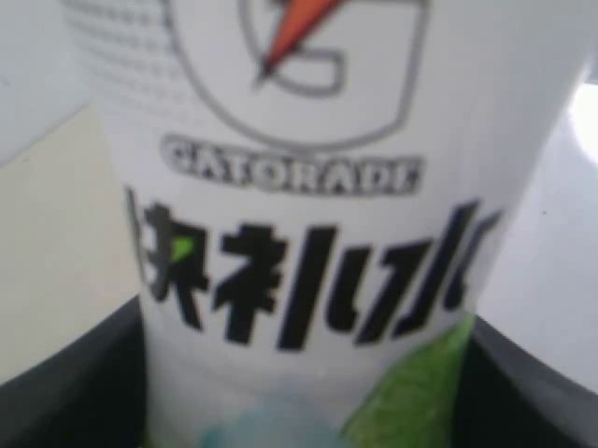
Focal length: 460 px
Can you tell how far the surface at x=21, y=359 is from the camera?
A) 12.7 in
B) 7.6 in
B
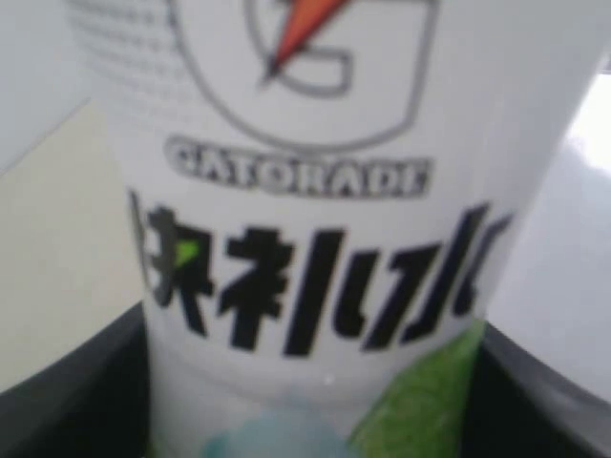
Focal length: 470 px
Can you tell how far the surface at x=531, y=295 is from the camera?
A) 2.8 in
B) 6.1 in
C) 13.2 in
B
